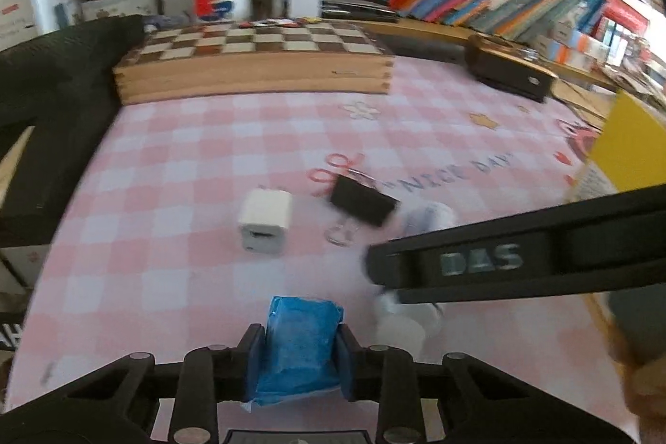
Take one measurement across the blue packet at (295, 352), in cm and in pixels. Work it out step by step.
Actual size ≈ 4.0 cm
Opposite edges: (293, 398), (299, 297)
Size in the image = √((299 − 293)² + (398 − 297)²) = 101 px
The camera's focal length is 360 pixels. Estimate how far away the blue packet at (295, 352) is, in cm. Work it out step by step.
Distance from the camera = focal length × actual size ÷ size in the image = 360 × 4.0 ÷ 101 = 14.3 cm
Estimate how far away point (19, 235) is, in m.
0.224
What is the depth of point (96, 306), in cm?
17.6
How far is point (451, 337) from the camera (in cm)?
17.2
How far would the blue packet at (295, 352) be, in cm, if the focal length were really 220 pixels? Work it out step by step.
Distance from the camera = focal length × actual size ÷ size in the image = 220 × 4.0 ÷ 101 = 8.7 cm
